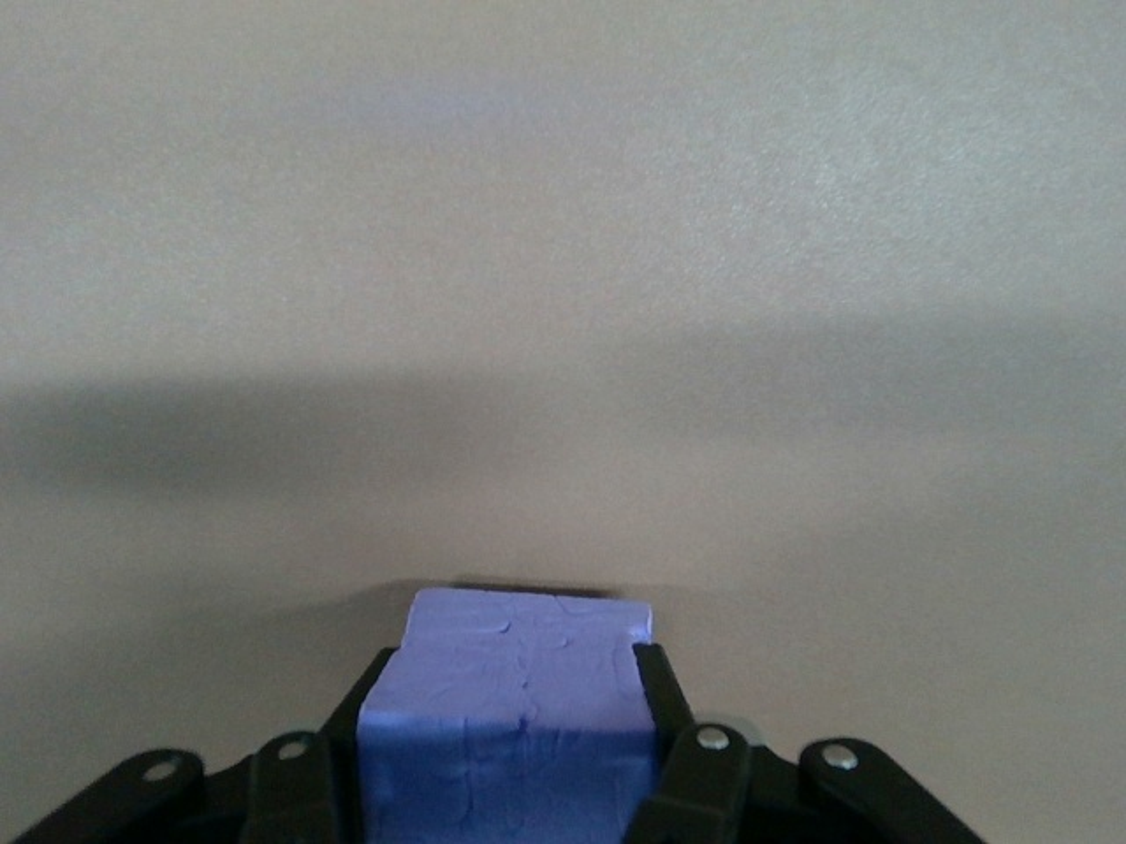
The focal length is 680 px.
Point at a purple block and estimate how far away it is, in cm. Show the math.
Pixel: (505, 728)
Opposite edges: (359, 716), (650, 716)
Size in pixels = 650 - 359 = 291 px
True size ≈ 5.1 cm
Distance from the camera = focal length · true size / size in pixels = 680 · 5.1 / 291 = 11.9 cm
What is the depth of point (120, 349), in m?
0.169
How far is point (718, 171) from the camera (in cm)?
16.8
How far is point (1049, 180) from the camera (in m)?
0.171
